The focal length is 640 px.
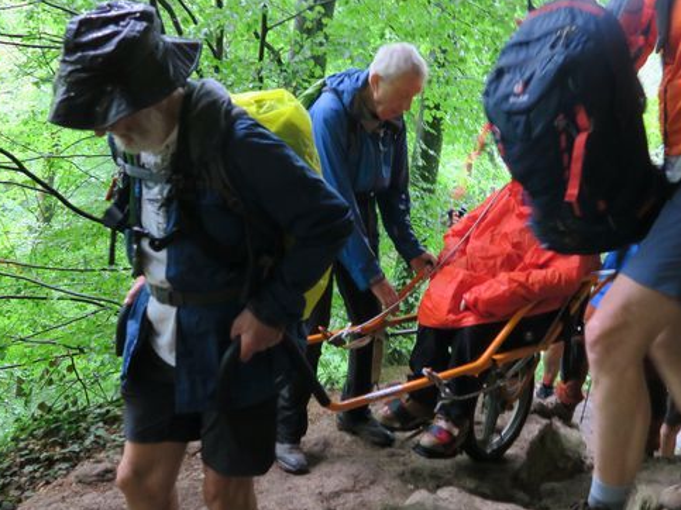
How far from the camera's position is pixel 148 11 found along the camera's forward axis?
2.02m

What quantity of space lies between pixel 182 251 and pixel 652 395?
3.14 metres

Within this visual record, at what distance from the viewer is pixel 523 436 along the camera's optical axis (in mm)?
4381

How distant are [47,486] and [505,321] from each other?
329 centimetres

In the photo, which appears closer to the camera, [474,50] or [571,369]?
[571,369]

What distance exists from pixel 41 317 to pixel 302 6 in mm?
4308

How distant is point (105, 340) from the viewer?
6.36 meters

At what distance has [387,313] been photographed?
366 centimetres

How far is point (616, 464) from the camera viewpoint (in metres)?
2.09

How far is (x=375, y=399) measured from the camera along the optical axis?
11.0 ft

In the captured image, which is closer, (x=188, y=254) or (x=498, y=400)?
(x=188, y=254)

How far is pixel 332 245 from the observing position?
2.14 meters

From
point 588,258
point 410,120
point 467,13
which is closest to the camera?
point 588,258

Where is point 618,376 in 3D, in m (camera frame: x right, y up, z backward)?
(0.88, -0.39, -2.00)

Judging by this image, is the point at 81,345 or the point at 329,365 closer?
the point at 81,345

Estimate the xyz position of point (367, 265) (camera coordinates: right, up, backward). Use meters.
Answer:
(0.16, -0.06, -3.73)

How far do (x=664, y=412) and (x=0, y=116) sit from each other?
8588 mm

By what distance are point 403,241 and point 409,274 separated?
383cm

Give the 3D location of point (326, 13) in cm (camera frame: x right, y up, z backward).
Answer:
(-14, 245, -648)

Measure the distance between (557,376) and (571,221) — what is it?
427 centimetres

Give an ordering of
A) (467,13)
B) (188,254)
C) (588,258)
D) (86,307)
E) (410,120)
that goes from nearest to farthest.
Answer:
(188,254) < (588,258) < (467,13) < (86,307) < (410,120)

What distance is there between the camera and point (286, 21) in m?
6.50

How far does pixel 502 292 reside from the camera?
356cm
